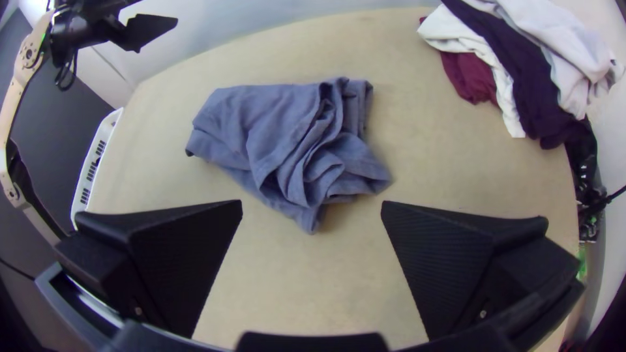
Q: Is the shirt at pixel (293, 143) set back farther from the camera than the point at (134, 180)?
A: nope
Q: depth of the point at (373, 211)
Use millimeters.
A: 236 mm
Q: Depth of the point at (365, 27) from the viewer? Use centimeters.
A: 38.8 cm
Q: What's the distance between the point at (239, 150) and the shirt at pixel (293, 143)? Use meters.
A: 0.080 m
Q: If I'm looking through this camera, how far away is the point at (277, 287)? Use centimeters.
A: 22.5 cm
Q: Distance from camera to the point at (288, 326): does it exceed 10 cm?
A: yep
